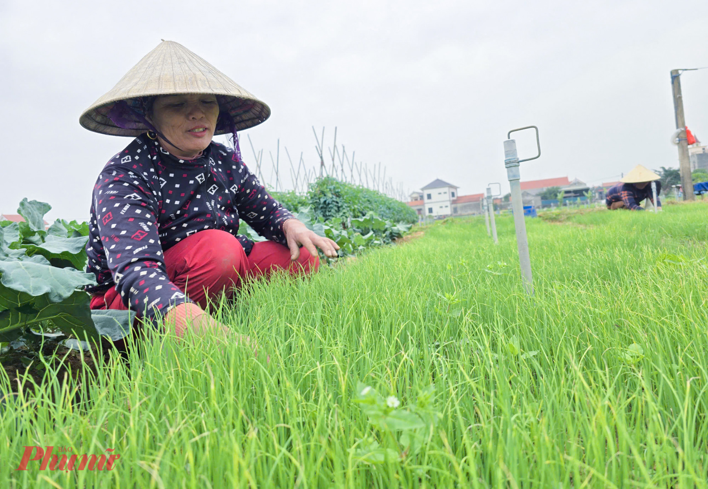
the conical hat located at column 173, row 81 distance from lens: 3.6 ft
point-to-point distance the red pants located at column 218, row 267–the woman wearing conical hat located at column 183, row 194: 0.7 ft
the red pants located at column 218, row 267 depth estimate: 4.0 ft
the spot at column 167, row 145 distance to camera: 3.9 ft
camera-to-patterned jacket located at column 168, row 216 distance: 4.0 ft
